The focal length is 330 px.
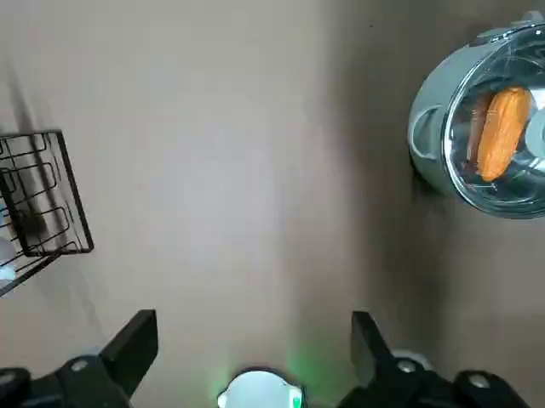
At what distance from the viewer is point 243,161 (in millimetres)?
571

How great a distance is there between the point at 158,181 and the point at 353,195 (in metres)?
0.346

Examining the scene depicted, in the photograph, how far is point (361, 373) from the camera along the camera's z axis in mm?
121

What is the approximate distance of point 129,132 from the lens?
0.560 m

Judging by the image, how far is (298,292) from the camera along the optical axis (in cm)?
64.8

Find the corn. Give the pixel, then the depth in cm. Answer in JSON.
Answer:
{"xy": [501, 133], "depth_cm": 46.8}

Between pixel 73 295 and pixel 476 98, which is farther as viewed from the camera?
pixel 73 295

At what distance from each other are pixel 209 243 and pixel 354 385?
0.449 m

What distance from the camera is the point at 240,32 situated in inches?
19.99

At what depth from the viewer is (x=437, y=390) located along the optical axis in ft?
0.304

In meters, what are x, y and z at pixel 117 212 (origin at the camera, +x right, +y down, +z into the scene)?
(-0.288, 0.006, 0.607)

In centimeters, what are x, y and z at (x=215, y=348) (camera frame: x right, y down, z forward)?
(-12.3, 29.6, 69.6)

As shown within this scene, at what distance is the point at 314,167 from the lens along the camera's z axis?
570 millimetres

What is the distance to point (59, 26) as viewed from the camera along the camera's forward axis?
20.20 inches

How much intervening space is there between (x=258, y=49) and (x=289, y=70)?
5.8cm

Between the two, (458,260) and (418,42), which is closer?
(418,42)

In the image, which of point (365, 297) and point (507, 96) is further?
point (365, 297)

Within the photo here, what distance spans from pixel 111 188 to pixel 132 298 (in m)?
0.231
